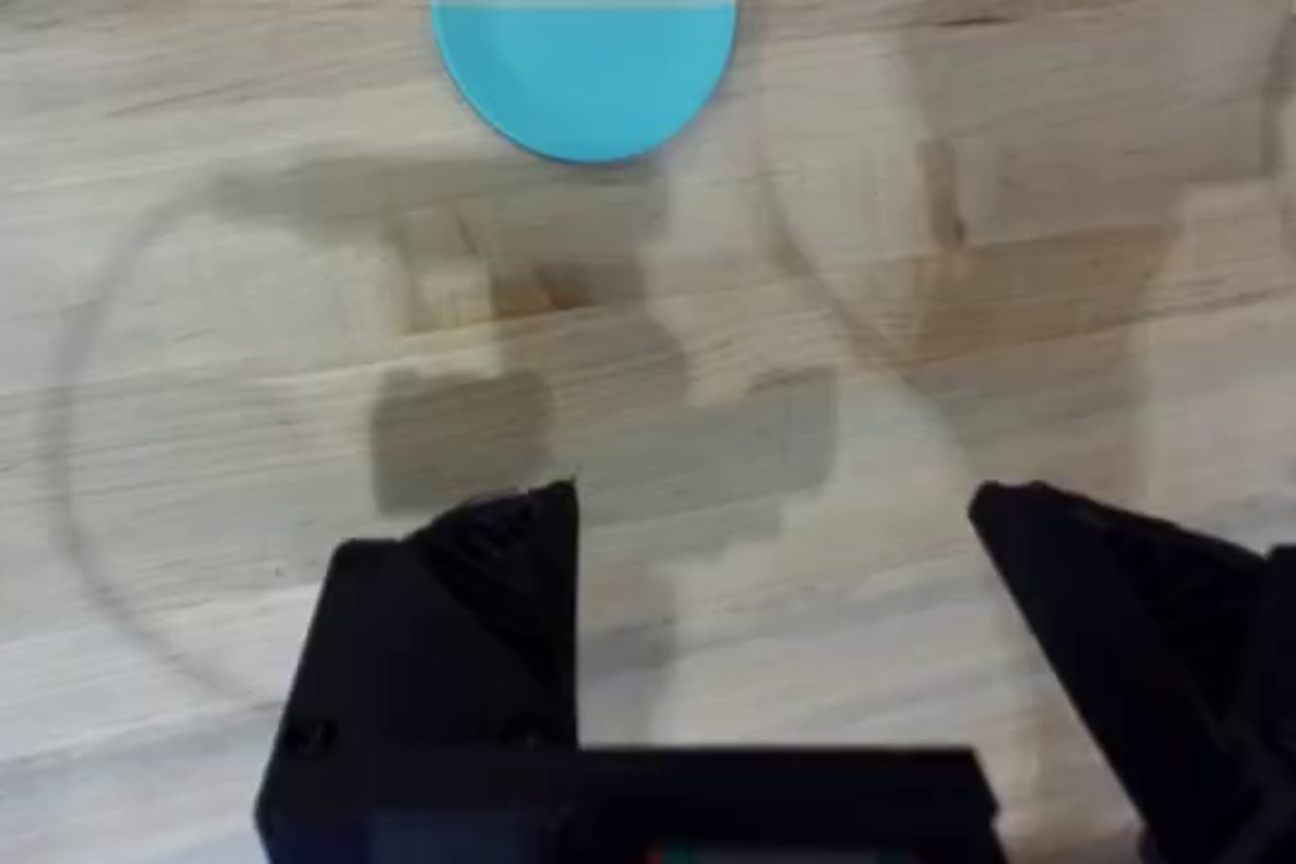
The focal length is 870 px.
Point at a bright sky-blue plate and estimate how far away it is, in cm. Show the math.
Location: (584, 68)
Opposite edges: (452, 81), (718, 81)
Size in pixels = 718 − 452 = 266 px
Physical size ≈ 10.1 cm
Depth = focal length × physical size ÷ size in pixels = 870 × 10.1 ÷ 266 = 33.0 cm
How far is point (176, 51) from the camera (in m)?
0.308
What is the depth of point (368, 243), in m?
0.331
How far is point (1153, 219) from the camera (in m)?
0.387
